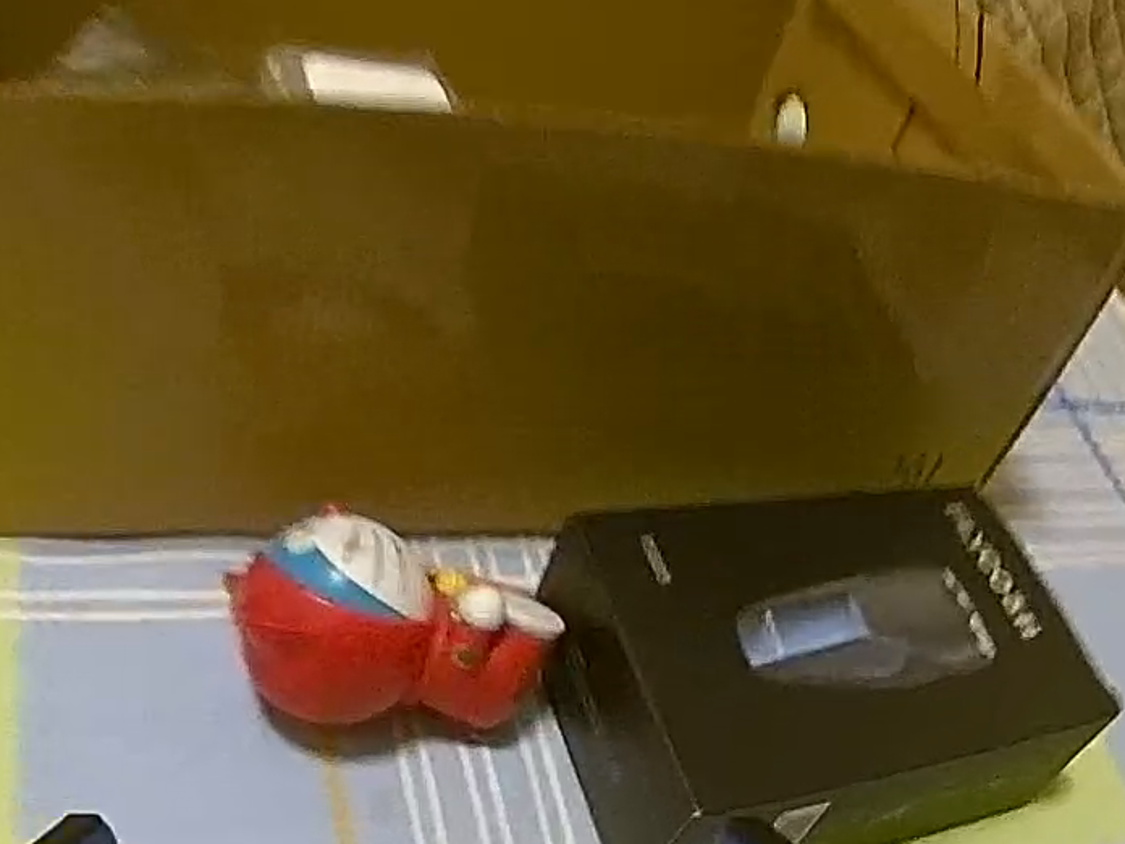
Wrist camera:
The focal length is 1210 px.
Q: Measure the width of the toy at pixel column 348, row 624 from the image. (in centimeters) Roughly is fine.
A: 4 cm
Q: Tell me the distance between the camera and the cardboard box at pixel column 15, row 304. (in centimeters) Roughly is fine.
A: 23 cm
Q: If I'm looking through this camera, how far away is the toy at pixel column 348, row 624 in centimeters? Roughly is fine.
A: 24 cm
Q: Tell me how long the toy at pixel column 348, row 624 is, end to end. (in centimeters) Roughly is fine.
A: 7 cm
